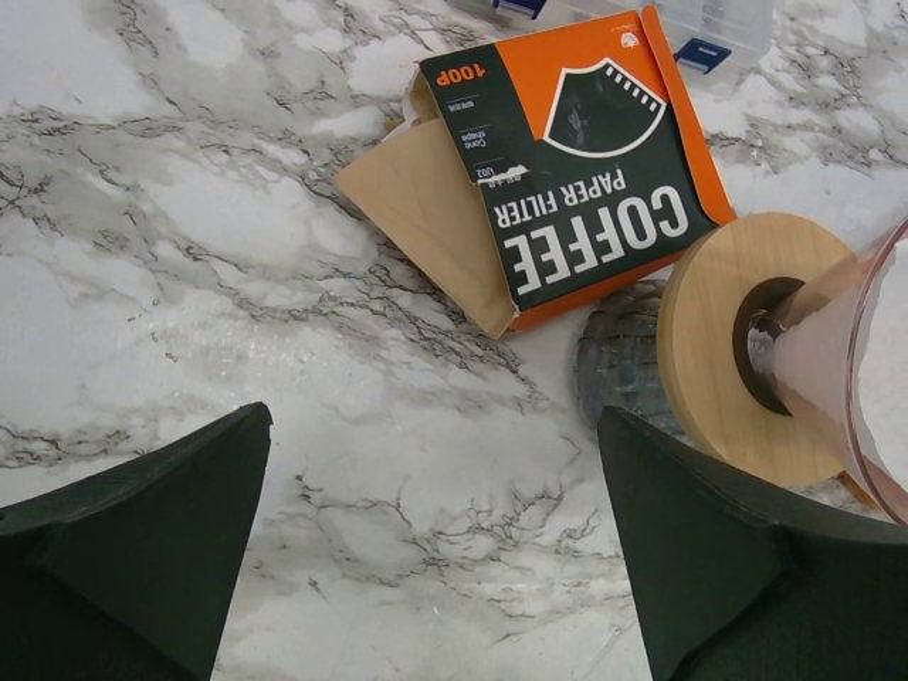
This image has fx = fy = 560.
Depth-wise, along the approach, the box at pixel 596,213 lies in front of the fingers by 15.3 cm.
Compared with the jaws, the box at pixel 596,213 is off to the right.
